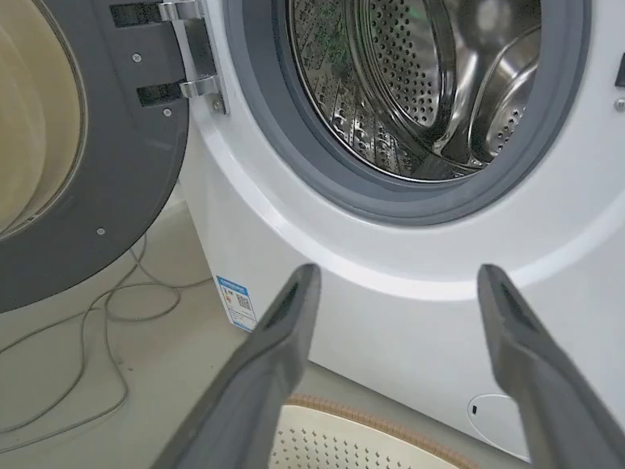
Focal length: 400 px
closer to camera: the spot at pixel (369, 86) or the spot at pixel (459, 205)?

The spot at pixel (459, 205), it seems.

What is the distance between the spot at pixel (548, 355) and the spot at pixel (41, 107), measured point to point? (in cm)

Around 43.8 cm, point to point.

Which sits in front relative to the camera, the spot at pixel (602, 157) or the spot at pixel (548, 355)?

The spot at pixel (548, 355) sits closer.

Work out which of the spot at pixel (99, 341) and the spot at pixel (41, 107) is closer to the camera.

I'd say the spot at pixel (41, 107).

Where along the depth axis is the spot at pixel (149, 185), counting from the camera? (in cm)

Close to 48.6 cm.

